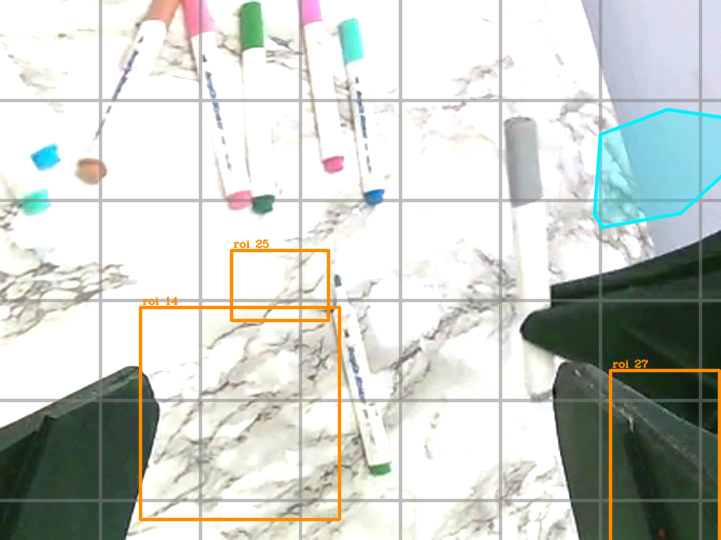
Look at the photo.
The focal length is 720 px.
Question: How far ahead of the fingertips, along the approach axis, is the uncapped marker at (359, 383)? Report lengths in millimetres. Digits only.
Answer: 132

